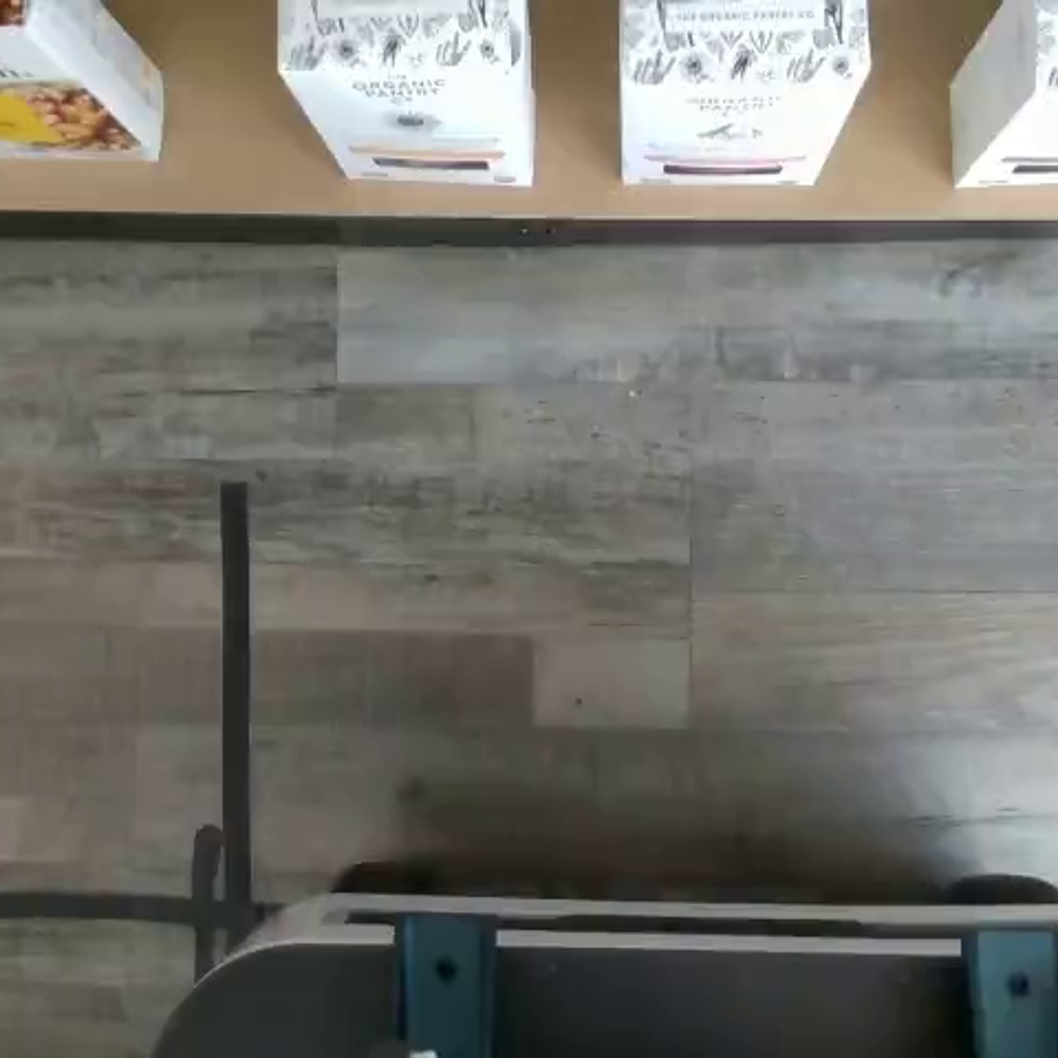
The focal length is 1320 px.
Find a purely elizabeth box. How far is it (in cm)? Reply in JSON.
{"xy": [411, 89], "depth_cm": 69.8}
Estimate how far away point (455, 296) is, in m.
0.924
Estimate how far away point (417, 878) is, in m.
0.907
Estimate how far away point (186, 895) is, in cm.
92.1
